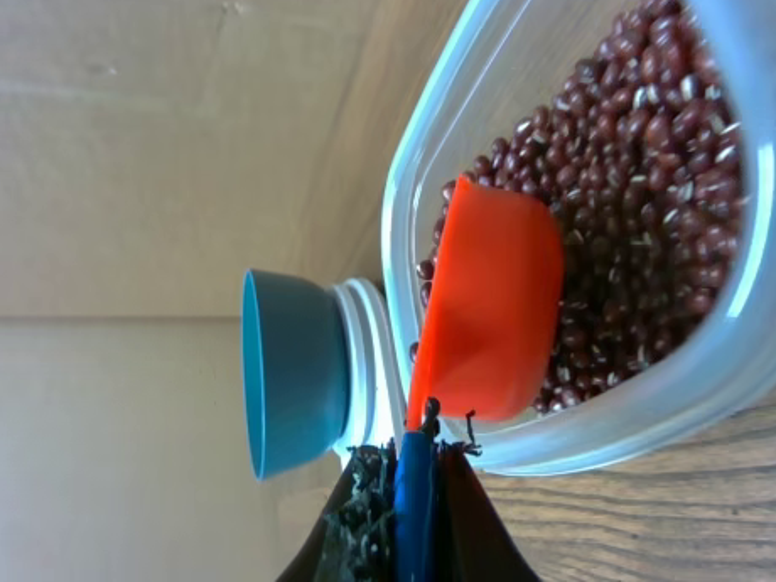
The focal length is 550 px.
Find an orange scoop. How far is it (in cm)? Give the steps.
Position in the image: (493, 304)
Edge pixels: (472, 409), (516, 194)
Apparent size = sqrt((516 - 472)**2 + (409 - 194)**2) = 219 px
Physical size ~ 5.3 cm
Depth = focal length * physical size / apparent size = 550 * 5.3 / 219 = 13.3 cm
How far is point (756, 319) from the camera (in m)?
0.076
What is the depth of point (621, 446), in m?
0.107
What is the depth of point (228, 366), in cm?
117.3
